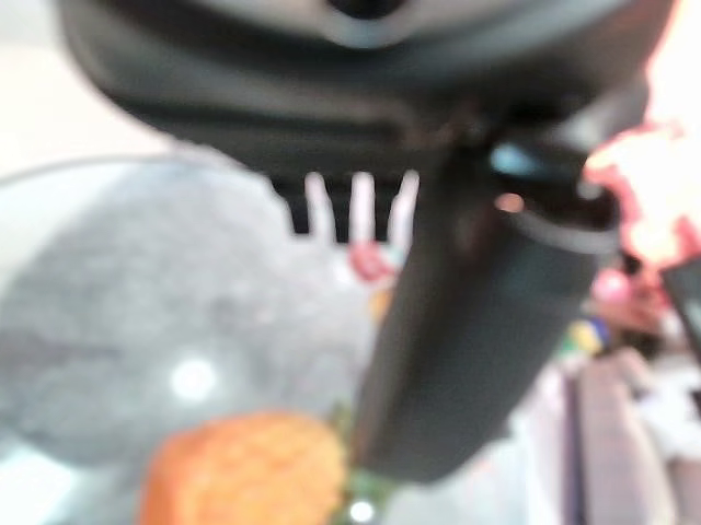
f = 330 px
in the picture how much farther away point (291, 193) is than point (364, 90) Answer: About 77 millimetres.
At what distance from the camera does point (354, 163) appear? Answer: About 60 millimetres from the camera.
Say how far point (461, 452) is from point (517, 63). Answer: It comes to 79 millimetres.
From the camera, how far is point (82, 96)? Answer: About 576 millimetres.
